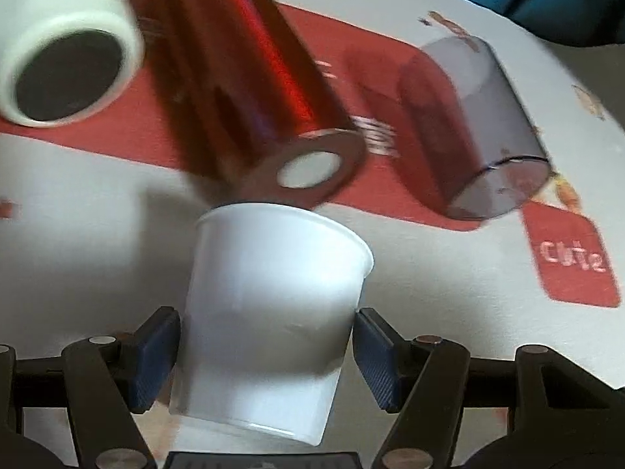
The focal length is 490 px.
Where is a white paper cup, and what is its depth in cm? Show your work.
Position in the image: (278, 277)
Edges: (187, 299), (348, 336)
Span in the image = sqrt((348 - 187)^2 + (336 - 299)^2) = 165 px
Real span ≈ 4.8 cm
Distance = focal length * real span / span in the image = 490 * 4.8 / 165 = 14.3 cm
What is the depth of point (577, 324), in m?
0.252
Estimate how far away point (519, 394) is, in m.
0.076
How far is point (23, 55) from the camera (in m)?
0.166
